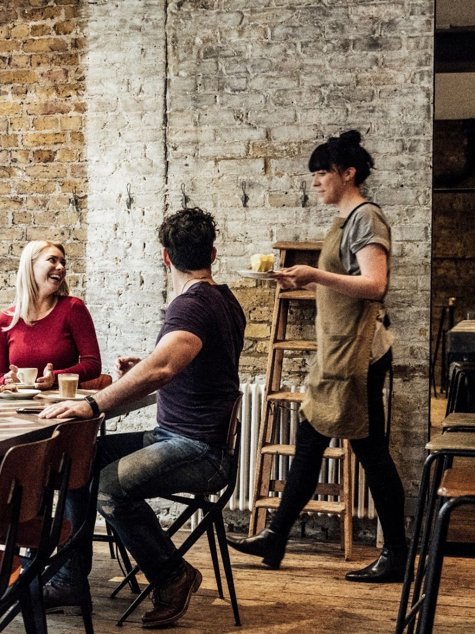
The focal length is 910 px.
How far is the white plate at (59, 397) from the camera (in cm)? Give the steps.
Endpoints: (37, 395), (92, 393)
Actual span ~ 20.7 cm
Span in pixels = sqrt((92 - 37)**2 + (395 - 393)**2) = 55 px
Depth = focal length * actual span / span in pixels = 910 * 20.7 / 55 = 342.5 cm
